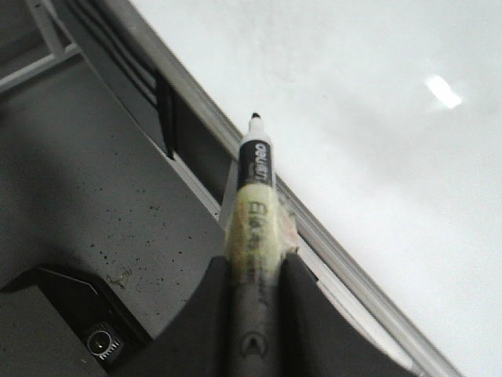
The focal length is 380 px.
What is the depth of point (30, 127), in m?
1.157
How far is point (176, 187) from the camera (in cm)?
114.6
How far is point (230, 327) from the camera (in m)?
0.092
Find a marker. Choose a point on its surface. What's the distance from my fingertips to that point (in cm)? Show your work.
Where the fingertips would meet: pixel (256, 284), depth ≈ 11.7 cm
Marker: pixel (253, 233), depth ≈ 11.4 cm
Ahead = object depth - fingertip depth = 11.4 - 11.7 = -0.3 cm
Right of the fingertips ≈ -0.1 cm
Down from the fingertips ≈ -1.6 cm
Straight-line distance = sqrt(ahead^2 + right^2 + down^2) = sqrt((-0.3)^2 + (-0.1)^2 + (-1.6)^2) = 1.6 cm
